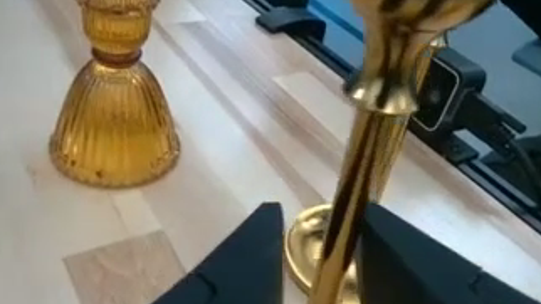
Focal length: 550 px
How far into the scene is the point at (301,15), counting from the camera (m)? 0.516 metres.
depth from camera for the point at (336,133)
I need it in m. 0.379 metres.
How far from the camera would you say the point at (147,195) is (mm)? 300 millimetres.
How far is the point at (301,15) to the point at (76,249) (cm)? 33.3 centimetres.
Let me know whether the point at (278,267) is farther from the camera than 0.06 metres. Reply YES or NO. YES.
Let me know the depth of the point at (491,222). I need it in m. 0.324 metres.
